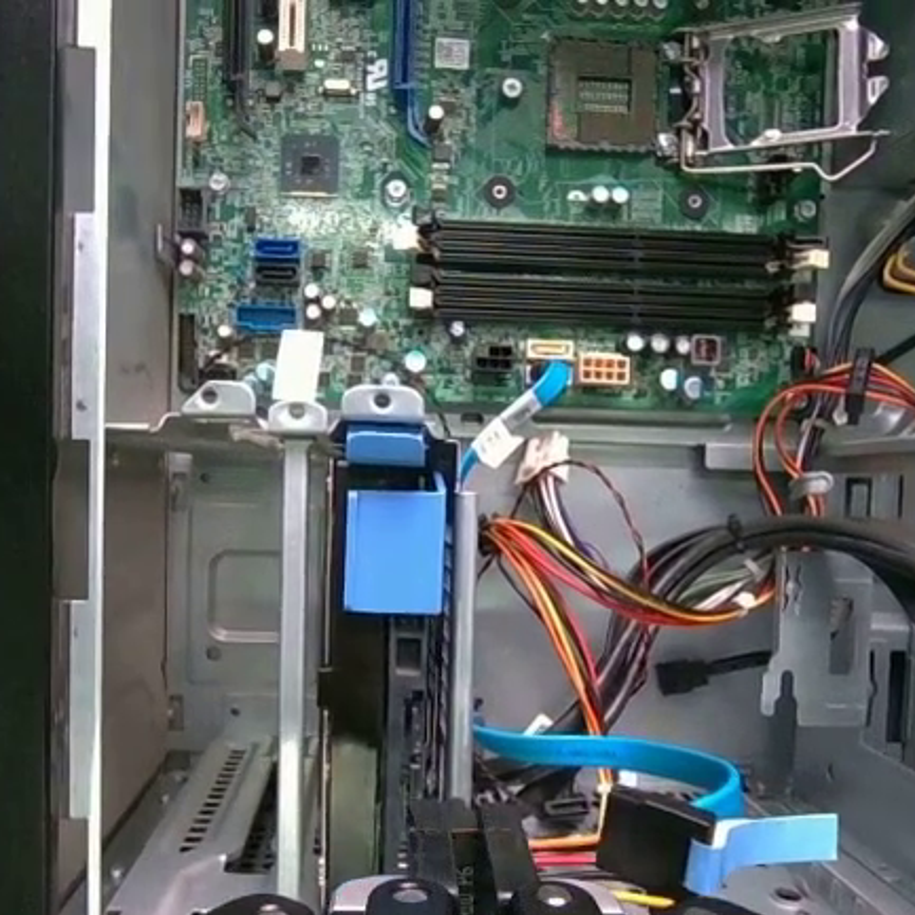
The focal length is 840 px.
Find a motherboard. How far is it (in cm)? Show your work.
Pixel: (440, 184)
Edges: (180, 202), (819, 207)
Span in the image = √((819 − 180)² + (207 − 202)²) = 639 px
Real span ≈ 24.2 cm
Distance = focal length × real span / span in the image = 840 × 24.2 / 639 = 31.8 cm
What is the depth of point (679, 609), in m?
0.265
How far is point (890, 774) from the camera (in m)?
0.272
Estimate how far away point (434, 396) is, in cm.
31.8
